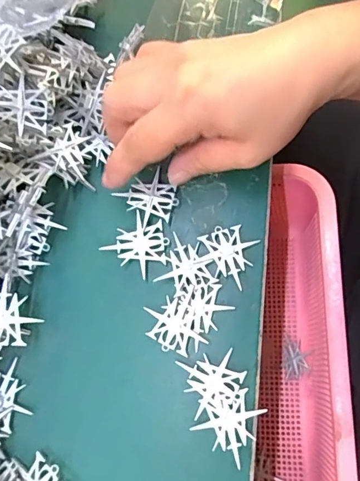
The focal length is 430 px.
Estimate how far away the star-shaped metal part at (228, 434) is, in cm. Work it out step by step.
Opposite edges: (245, 389), (238, 469)
Actual span ≈ 4.5 cm
Span in the image = √((245 - 238)² + (469 - 389)²) = 80 px
Depth = focal length × actual span / span in the image = 430 × 4.5 / 80 = 24.2 cm
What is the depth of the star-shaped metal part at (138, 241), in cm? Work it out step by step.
Opposite edges: (161, 221), (120, 265)
Actual span ≈ 3.7 cm
Span in the image = √((161 - 120)² + (265 - 221)²) = 60 px
Depth = focal length × actual span / span in the image = 430 × 3.7 / 60 = 26.5 cm
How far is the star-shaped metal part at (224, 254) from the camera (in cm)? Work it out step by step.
Opposite edges: (197, 237), (241, 291)
Actual span ≈ 4.3 cm
Span in the image = √((241 - 197)² + (291 - 237)²) = 70 px
Depth = focal length × actual span / span in the image = 430 × 4.3 / 70 = 26.4 cm
